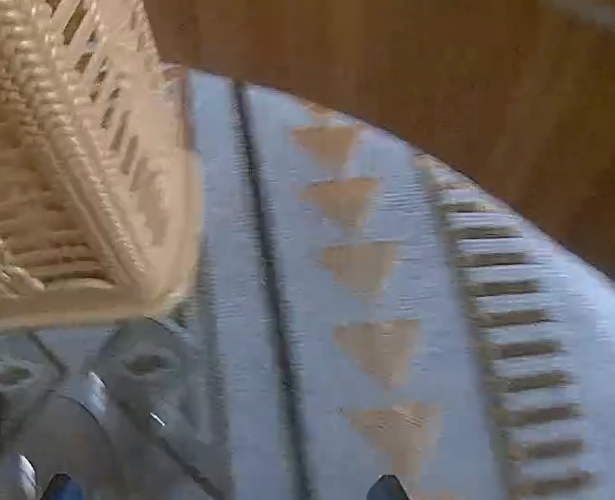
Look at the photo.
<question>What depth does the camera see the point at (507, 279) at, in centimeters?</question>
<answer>18.5</answer>
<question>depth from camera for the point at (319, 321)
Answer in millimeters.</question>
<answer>173</answer>
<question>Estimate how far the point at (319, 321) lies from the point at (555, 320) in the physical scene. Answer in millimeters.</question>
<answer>81</answer>
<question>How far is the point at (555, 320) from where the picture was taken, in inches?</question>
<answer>7.0</answer>
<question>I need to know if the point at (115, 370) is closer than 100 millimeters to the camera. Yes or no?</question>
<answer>no</answer>
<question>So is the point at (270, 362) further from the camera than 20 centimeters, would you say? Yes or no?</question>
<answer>no</answer>
